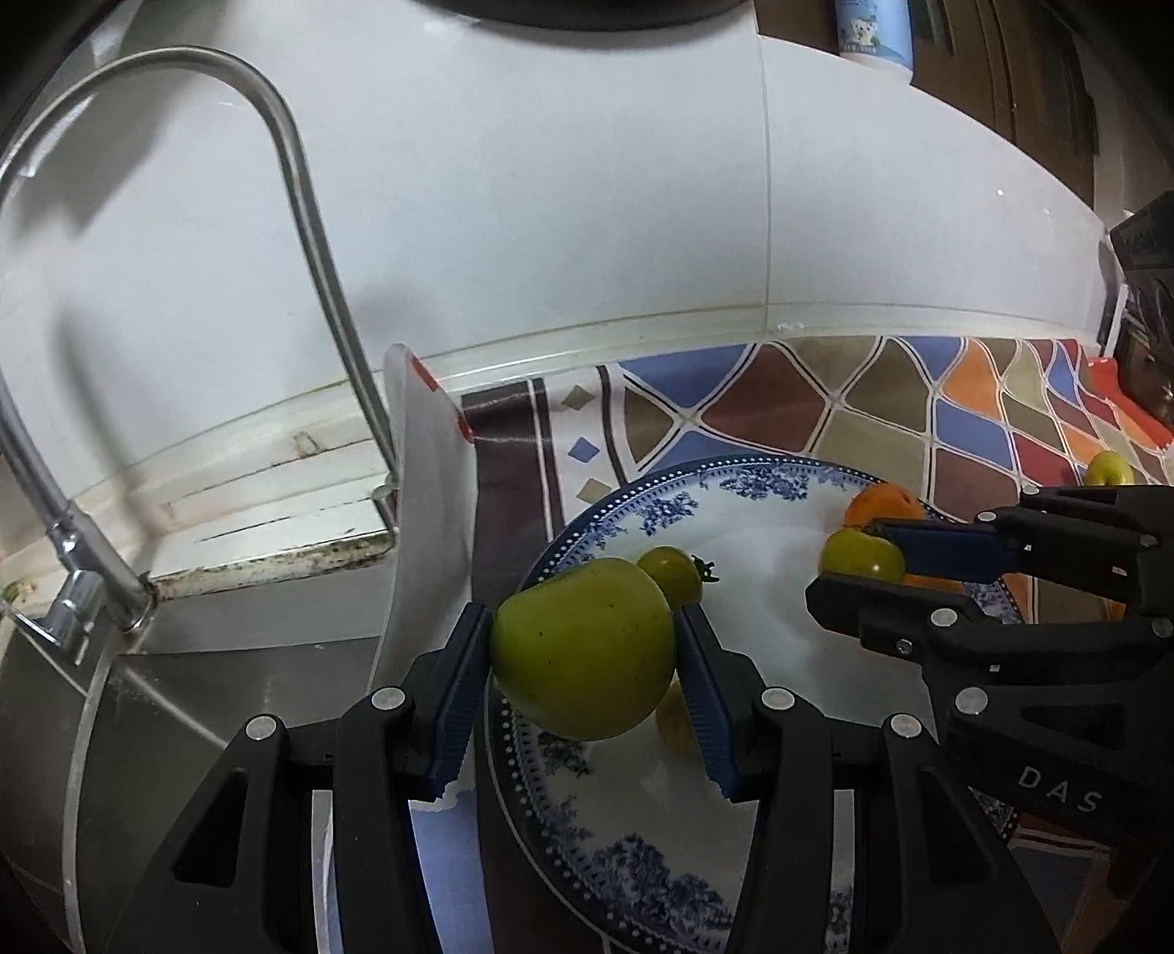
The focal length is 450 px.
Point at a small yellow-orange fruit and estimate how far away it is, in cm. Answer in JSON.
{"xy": [672, 723], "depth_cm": 12.4}
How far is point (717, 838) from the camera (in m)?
0.101
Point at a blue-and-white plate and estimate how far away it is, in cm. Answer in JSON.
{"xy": [661, 507], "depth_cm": 20.1}
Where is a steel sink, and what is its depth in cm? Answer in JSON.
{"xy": [221, 705], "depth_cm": 16.8}
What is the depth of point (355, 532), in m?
0.236
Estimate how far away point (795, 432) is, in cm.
24.9
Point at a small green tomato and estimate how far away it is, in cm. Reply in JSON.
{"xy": [672, 577], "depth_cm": 15.6}
